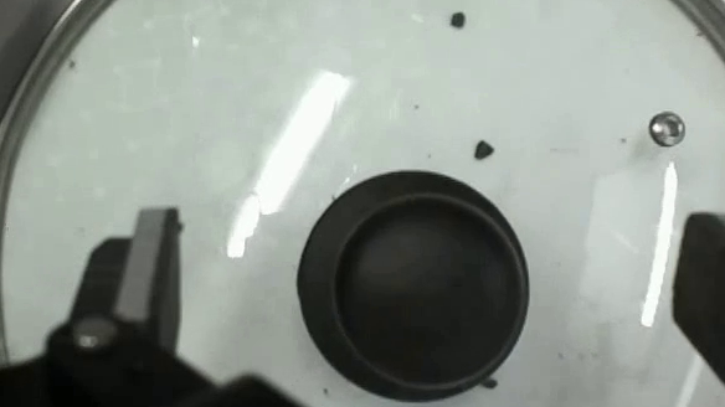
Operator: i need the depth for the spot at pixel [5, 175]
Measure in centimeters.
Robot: 26.4 centimeters
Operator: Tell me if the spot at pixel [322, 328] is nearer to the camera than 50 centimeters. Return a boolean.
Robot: True
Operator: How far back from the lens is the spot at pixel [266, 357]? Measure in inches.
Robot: 10.7 inches
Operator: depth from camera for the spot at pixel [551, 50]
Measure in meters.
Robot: 0.282 meters
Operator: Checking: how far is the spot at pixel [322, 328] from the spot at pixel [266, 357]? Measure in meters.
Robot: 0.047 meters
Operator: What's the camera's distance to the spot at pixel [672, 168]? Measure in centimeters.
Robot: 28.5 centimeters
